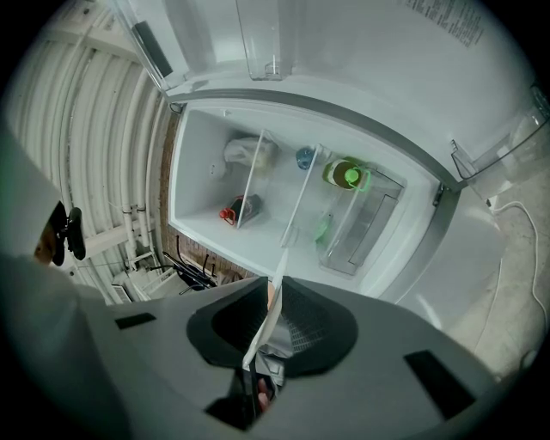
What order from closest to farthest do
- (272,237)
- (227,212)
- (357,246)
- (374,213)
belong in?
(374,213), (357,246), (227,212), (272,237)

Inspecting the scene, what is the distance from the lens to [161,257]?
152.1 centimetres

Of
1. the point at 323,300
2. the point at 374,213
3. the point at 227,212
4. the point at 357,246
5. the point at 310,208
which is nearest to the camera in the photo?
the point at 323,300

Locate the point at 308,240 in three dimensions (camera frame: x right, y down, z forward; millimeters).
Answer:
(166, 118, 641)

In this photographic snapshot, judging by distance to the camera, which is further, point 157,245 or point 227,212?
point 157,245

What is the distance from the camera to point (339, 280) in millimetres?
418

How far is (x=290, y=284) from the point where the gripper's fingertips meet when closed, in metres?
0.022

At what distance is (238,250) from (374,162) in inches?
20.10

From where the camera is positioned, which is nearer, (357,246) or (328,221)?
(357,246)

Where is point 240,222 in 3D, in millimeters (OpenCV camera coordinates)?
(-150, 22, 531)

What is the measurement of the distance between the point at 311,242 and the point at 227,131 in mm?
650

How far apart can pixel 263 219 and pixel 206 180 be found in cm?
34.6

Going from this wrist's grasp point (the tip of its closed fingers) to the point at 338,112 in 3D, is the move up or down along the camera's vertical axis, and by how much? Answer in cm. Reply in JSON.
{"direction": "up", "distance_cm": 23.0}

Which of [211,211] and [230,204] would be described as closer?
[230,204]

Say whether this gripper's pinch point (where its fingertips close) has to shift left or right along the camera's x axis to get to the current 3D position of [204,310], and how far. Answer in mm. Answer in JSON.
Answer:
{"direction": "left", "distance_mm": 29}

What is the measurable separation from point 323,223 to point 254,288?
0.557 m

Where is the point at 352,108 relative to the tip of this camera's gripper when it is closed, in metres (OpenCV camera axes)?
(0.128, -0.223, 0.045)

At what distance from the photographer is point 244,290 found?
0.081 meters

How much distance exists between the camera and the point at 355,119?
0.562 ft

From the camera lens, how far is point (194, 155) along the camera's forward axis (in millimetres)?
413

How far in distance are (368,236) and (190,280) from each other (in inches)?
39.80

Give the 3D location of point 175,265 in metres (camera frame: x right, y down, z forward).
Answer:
(-0.652, 0.314, 0.695)

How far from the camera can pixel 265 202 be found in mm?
765

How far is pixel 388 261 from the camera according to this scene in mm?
297

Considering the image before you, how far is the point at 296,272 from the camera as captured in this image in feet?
1.320

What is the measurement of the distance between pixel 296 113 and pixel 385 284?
20.07 inches

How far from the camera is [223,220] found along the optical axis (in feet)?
1.843
